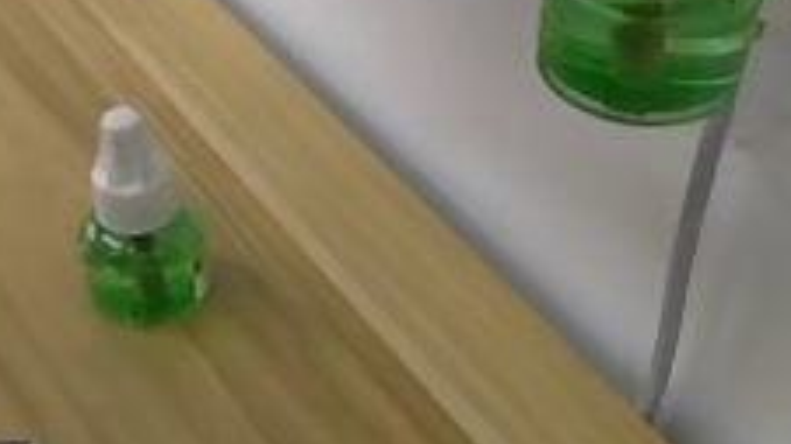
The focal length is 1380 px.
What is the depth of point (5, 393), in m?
0.452
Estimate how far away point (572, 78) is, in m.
0.304
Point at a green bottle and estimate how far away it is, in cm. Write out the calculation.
Position in the image: (645, 50)
Edges: (542, 26), (751, 52)
Span in the image = √((751 - 542)² + (52 - 26)²) = 211 px
Real span ≈ 4.6 cm
Distance from the camera = focal length · real span / span in the image = 1380 · 4.6 / 211 = 30.1 cm
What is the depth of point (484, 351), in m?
0.471
